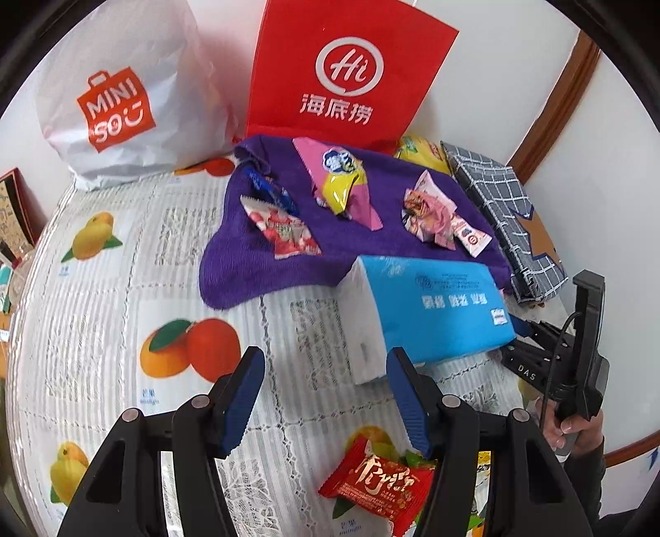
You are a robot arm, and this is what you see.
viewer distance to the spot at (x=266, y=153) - 29.4 centimetres.
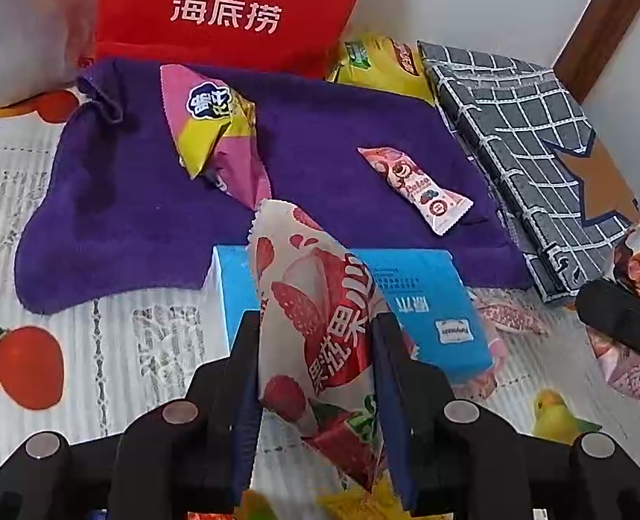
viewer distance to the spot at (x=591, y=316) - 15.0 centimetres.
